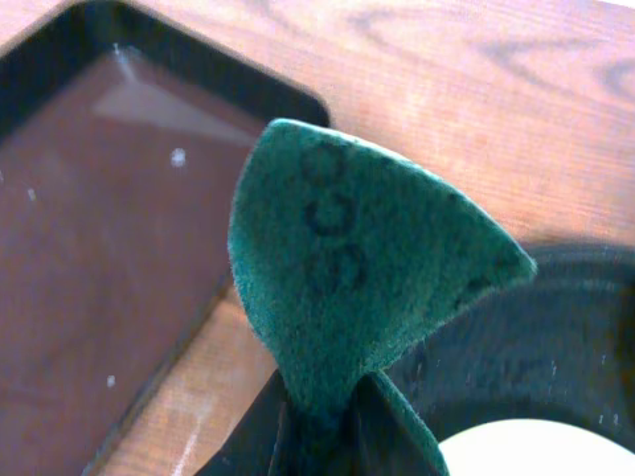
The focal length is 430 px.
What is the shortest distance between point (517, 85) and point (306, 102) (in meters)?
0.181

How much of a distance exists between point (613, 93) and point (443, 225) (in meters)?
0.347

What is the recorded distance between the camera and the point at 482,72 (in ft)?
1.079

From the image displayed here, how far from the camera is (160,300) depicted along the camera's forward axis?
23.4 cm

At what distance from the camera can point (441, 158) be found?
29.2 centimetres

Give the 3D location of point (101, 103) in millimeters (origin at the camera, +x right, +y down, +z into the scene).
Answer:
(-143, -89, 284)

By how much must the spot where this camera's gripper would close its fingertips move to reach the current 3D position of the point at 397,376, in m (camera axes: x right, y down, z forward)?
(0.042, 0.038, 0.128)

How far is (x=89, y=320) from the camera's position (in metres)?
0.226

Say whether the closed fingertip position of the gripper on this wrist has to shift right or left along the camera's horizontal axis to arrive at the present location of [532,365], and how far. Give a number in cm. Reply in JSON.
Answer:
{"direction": "right", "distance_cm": 11.8}

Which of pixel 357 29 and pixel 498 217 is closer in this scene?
pixel 498 217

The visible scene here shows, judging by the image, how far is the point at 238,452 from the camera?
0.061 meters

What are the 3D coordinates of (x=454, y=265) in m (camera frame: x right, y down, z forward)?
(0.025, 0.005, 0.080)

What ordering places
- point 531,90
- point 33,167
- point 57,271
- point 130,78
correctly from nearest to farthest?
point 57,271 < point 33,167 < point 130,78 < point 531,90

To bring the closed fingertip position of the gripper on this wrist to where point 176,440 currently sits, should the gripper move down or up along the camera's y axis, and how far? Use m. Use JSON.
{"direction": "down", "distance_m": 0.064}

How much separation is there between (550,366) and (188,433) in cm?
19.5

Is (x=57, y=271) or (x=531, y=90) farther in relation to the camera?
(x=531, y=90)

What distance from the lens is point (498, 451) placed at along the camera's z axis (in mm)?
214

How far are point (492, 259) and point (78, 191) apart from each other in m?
0.251

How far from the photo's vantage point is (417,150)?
293 mm

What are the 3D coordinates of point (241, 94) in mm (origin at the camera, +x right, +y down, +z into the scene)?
(-49, -94, 280)

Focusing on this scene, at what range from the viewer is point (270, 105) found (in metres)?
0.273

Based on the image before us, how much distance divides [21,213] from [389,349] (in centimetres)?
25.0

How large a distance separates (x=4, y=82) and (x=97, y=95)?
0.051 meters

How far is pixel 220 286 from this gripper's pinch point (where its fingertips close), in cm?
15.5

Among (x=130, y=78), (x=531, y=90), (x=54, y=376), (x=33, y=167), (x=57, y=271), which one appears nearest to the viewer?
(x=54, y=376)

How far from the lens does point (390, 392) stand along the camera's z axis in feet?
0.279
